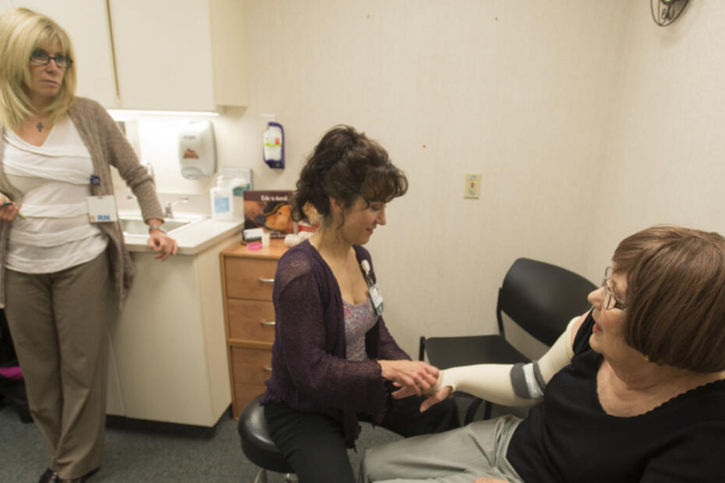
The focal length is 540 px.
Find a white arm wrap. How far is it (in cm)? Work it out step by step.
Location: (510, 377)
Edge pixels: (434, 390), (572, 357)
Span in pixels = sqrt((572 - 434)^2 + (390 - 357)^2) = 142 px
Actual span: about 38.3 cm
Distance from the camera = focal length * actual span / span in pixels = 540 * 38.3 / 142 = 145.6 cm
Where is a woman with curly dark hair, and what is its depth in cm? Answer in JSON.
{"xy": [339, 359], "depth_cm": 145.8}
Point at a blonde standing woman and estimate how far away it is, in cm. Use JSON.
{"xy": [55, 237], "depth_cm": 183.6}
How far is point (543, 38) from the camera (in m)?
2.25
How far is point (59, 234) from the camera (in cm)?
184.2
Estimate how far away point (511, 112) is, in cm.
235.4
